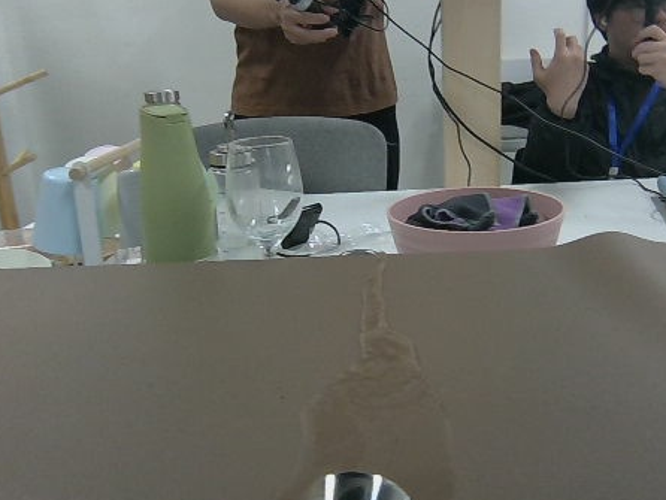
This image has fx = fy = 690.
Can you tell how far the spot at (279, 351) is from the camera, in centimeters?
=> 44.5 centimeters.
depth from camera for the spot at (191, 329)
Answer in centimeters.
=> 48.9 centimeters.
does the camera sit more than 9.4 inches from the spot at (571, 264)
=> Yes.
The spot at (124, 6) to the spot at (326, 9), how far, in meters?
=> 1.323 meters.
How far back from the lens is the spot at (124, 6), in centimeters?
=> 241.3 centimeters.
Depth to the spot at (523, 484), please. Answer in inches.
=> 11.9 inches.
